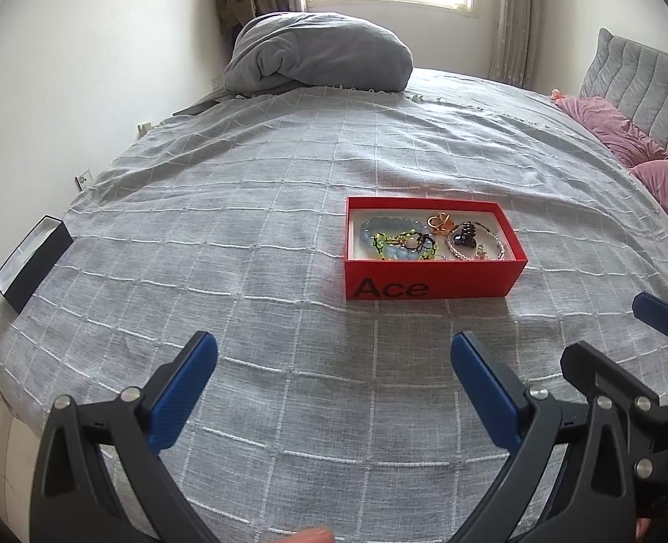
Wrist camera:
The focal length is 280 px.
Q: For this image, determine the depth of the red open box @ (429, 283). (Unit: inches) A rough figure will do. Tell me briefly.
A: The depth is 10 in.
Q: Say the depth of the rolled grey blanket @ (319, 55). (Unit: inches) A rough figure will do. Tell me briefly.
A: Roughly 25 in from the viewpoint.
Q: which one is more distant the black hair clip @ (464, 235) or point (373, 386)
Tell me briefly.
A: I think the black hair clip @ (464, 235).
Q: Quick one: depth of point (388, 442)? (Unit: inches) A rough figure will do. Tell me briefly.
A: It's roughly 7 in from the lens.
Q: Between the red open box @ (429, 283) and point (448, 193), how far is it? (Unit: inches) A rough figure will do. Tell me briefly.
A: I'd say 7 in.
